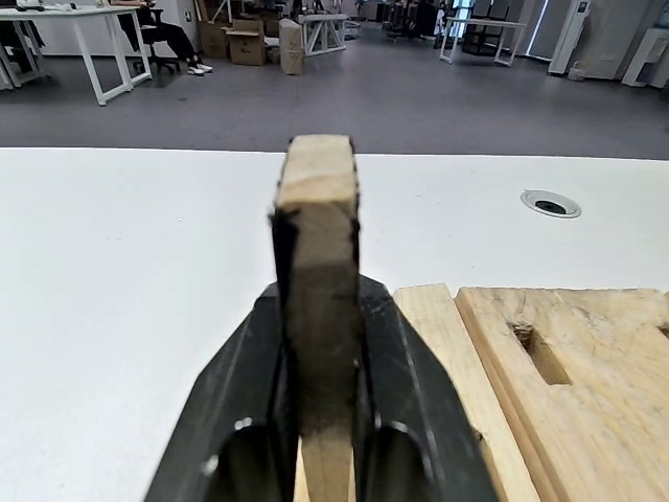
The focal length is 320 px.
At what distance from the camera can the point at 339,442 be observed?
0.077 meters

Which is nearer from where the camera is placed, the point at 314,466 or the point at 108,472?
the point at 314,466

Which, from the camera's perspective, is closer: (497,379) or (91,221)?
(497,379)

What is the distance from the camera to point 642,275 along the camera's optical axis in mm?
258

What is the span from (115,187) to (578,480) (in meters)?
0.405

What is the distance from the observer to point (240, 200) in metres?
0.315

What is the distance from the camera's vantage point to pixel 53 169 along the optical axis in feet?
1.119

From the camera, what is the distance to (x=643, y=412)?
139 mm

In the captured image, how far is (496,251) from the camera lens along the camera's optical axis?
273 mm

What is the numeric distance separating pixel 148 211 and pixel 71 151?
18.7cm

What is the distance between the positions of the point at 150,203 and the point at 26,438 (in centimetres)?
21.4

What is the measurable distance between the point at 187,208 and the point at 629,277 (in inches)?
15.12

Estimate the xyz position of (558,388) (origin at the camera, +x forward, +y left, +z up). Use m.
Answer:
(0.147, -0.104, -0.056)

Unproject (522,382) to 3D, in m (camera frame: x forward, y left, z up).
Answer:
(0.149, -0.088, -0.054)

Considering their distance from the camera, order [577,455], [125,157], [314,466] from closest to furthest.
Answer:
[314,466]
[577,455]
[125,157]

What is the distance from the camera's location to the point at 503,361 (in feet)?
0.516

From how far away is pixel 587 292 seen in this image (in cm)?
19.8

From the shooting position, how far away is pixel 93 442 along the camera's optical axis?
14.7 cm

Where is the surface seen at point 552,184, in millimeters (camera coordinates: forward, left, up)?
(377, -260, 99)

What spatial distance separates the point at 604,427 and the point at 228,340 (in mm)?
162

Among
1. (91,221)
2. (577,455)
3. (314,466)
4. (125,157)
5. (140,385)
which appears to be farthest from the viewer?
(125,157)

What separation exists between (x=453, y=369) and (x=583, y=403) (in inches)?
2.22

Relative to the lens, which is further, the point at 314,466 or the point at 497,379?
the point at 497,379
